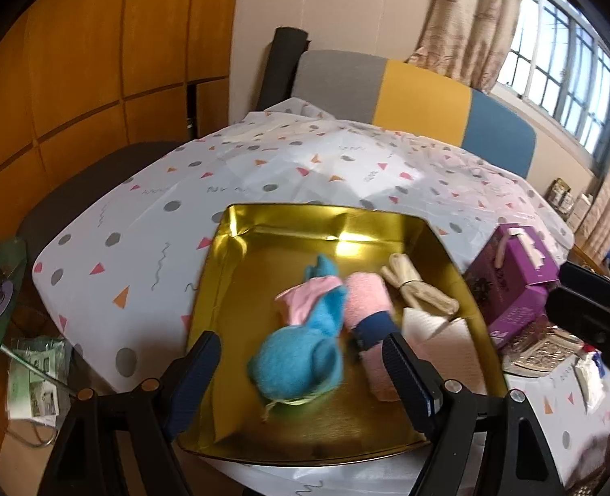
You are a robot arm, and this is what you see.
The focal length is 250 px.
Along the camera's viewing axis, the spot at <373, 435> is 160 millimeters out.
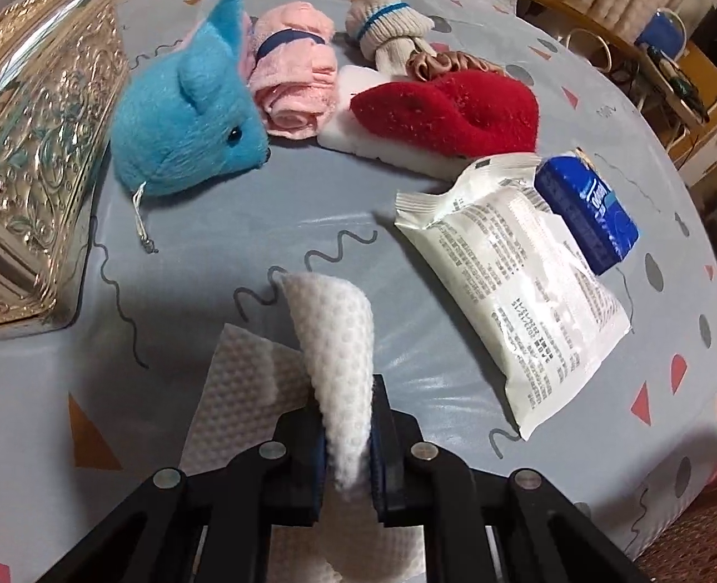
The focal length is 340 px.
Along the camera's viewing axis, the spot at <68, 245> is 91 millimeters out.
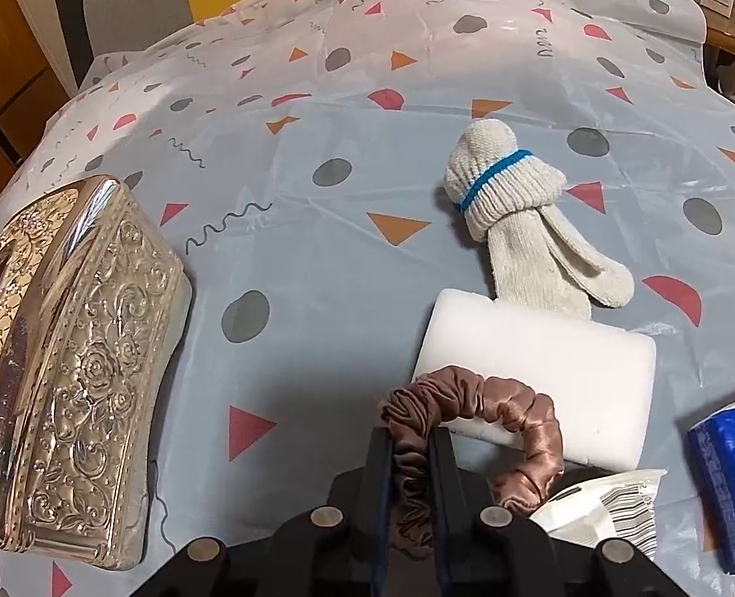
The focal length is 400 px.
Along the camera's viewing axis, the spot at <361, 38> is 359 millimeters out.
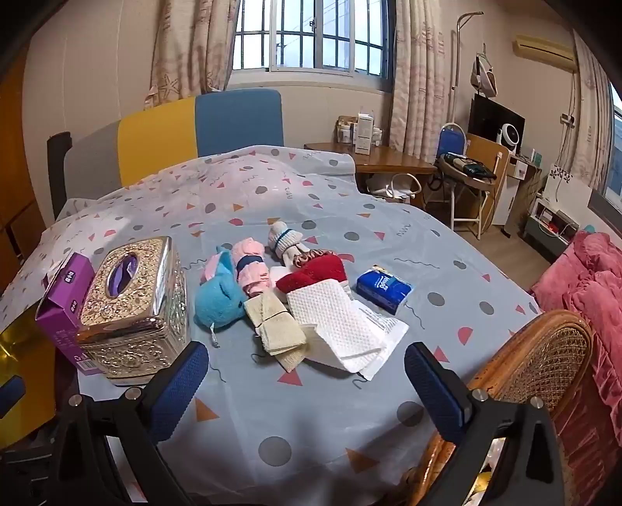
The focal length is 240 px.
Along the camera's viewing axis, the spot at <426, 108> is 1058 millimeters out.
